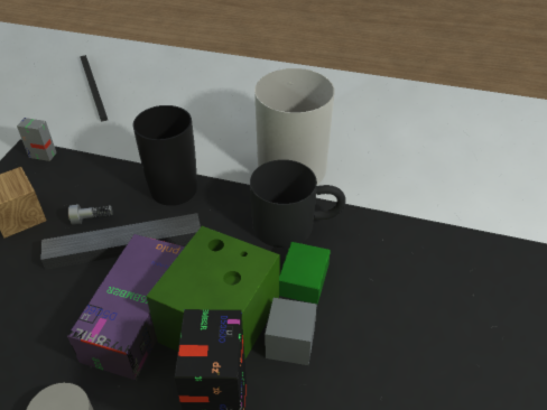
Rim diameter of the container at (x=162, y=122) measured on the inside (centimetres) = 6.2
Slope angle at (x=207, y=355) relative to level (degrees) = 0
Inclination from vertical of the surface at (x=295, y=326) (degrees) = 90
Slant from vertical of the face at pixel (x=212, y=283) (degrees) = 90
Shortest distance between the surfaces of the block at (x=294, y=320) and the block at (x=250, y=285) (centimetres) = 0.6
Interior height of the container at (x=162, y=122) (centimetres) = 9.5
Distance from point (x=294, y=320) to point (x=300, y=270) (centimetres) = 7.3
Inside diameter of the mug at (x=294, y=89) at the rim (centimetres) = 8.9
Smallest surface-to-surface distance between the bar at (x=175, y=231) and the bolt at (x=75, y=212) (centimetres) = 2.6
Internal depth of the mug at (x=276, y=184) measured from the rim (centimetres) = 6.4
